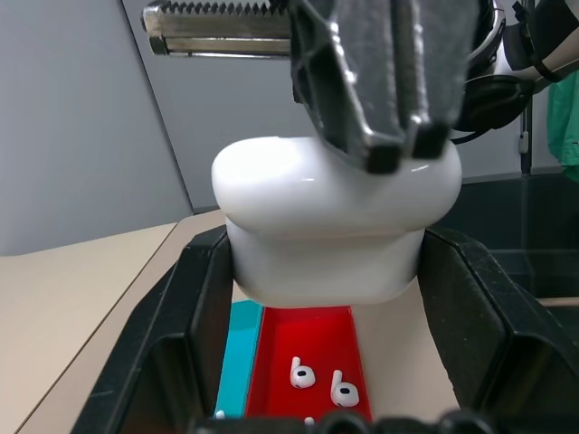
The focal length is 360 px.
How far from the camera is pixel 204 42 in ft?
0.291

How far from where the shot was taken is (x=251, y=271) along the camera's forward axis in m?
0.088

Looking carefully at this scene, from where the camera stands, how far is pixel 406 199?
0.223 feet

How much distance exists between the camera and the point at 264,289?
0.090 m

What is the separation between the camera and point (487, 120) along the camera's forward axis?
0.954 feet

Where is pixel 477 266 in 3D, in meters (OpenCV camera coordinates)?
(0.037, 0.009, 0.070)

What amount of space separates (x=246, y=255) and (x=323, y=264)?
0.019 metres

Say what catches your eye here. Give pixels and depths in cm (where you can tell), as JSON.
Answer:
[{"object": "white case", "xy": [335, 222], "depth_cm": 7.1}, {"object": "blue tray", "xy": [237, 357]}]

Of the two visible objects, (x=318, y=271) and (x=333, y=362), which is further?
(x=333, y=362)

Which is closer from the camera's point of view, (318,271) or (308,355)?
(318,271)

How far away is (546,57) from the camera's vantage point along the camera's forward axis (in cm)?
24.9

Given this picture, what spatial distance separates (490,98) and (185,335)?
11.80 inches

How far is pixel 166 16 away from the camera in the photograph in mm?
84

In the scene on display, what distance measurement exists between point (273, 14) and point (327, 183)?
0.045m

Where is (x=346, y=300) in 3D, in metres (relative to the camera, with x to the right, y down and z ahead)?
(0.015, 0.021, 0.091)

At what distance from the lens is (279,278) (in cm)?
8.8

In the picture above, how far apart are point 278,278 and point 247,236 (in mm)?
14

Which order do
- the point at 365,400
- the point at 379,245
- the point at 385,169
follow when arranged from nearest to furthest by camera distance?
the point at 385,169 < the point at 379,245 < the point at 365,400
